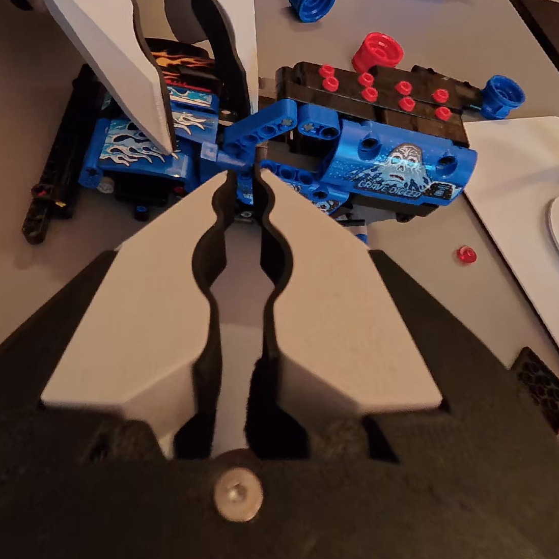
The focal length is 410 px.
Question: Camera-wise, the point at (367, 233) or the point at (15, 144), which is closer?
Options: the point at (367, 233) | the point at (15, 144)
Answer: the point at (15, 144)

Question: Depth reading at the point at (416, 416)?
Options: 0.151 m | 0.069 m
Answer: 0.069 m

Question: How far from the point at (416, 416) is the point at (407, 126)?
Options: 0.114 m | 0.078 m
Answer: 0.114 m

Question: In this picture, how far from the camera is the point at (490, 212)?
Options: 1.603 m | 0.892 m | 0.276 m | 0.496 m
Answer: 0.276 m

Question: distance camera the point at (132, 185)
Options: 0.077 m | 0.161 m
Answer: 0.161 m

Question: How far into the scene is the point at (407, 126), counting from the camera?
Options: 0.298 m | 0.148 m
Answer: 0.148 m

Question: What's the as-the-crow-flies distance from the point at (132, 185) to the point at (367, 233)?
Options: 0.135 m | 0.271 m
Answer: 0.135 m

